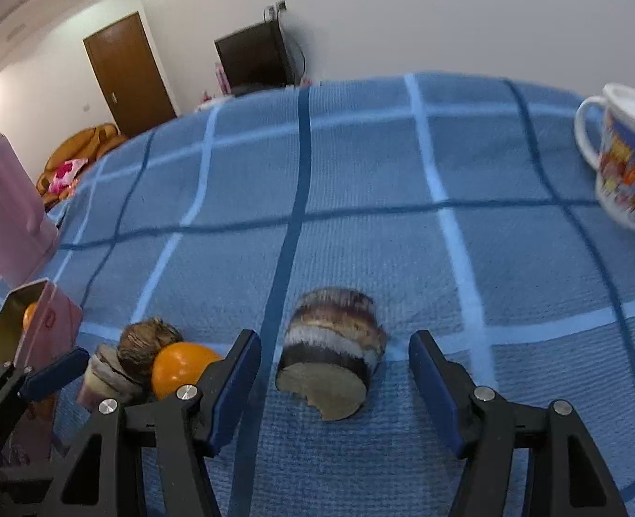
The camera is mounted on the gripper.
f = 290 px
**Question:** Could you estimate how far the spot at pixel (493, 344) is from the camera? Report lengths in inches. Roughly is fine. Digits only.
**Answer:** 4

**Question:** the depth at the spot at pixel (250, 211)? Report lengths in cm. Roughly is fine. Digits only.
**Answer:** 23

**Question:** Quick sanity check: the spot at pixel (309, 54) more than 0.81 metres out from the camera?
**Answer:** Yes

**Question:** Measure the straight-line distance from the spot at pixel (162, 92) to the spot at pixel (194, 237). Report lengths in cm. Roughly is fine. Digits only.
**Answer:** 444

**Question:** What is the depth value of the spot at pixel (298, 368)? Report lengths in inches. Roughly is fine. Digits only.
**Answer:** 4

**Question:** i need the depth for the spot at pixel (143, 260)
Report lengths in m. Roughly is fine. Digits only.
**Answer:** 0.22

